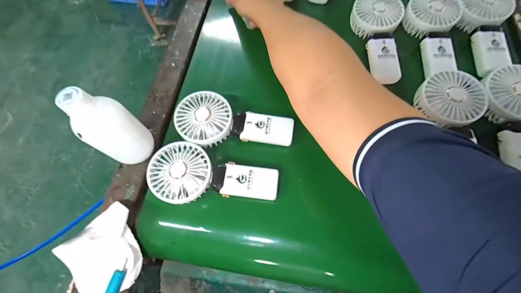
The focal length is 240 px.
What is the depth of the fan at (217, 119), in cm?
38.1
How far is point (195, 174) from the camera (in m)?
0.328
